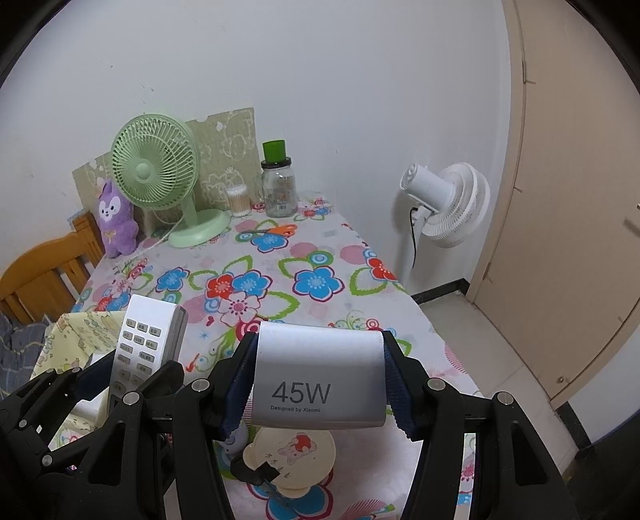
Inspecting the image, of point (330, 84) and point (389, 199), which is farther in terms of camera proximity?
point (389, 199)

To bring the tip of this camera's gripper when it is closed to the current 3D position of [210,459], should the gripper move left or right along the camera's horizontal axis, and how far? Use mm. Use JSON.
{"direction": "left", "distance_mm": 28}

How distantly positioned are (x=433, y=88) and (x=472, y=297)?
1127mm

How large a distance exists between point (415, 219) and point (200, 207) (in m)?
0.645

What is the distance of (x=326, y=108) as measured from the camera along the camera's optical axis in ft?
1.874

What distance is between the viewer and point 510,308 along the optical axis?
0.978m

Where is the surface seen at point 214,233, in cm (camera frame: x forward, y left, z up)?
(54.2, 24.4, 9.7)

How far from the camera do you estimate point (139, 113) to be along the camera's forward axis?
415mm

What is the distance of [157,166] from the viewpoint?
0.357 m

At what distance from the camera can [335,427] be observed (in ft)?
0.274

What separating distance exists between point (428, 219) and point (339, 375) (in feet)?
2.397

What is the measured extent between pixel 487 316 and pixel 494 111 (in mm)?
1067

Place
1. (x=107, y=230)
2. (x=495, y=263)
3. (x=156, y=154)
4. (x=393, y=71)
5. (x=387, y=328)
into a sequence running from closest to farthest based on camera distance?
1. (x=387, y=328)
2. (x=156, y=154)
3. (x=107, y=230)
4. (x=393, y=71)
5. (x=495, y=263)

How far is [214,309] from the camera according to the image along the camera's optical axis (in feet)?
1.170

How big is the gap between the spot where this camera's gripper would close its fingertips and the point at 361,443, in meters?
0.155

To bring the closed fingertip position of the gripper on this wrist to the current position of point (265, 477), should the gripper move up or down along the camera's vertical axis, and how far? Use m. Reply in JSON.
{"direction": "down", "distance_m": 0.135}

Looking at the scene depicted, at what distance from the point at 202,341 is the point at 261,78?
619 mm

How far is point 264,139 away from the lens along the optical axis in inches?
23.06

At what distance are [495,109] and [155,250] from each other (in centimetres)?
132.4

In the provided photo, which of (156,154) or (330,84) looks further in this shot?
(330,84)

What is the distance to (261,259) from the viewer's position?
0.455 metres

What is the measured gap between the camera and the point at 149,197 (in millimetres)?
397

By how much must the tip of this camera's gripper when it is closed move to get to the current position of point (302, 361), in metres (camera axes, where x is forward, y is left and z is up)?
(-0.036, 0.007, 0.002)

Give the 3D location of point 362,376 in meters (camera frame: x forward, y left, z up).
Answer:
(0.094, -0.018, -0.042)

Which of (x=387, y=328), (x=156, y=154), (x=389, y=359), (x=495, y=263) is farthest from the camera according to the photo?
(x=495, y=263)

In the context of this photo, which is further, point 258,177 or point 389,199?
point 389,199

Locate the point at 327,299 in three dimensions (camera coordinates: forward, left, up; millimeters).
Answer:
(363, -15, -37)
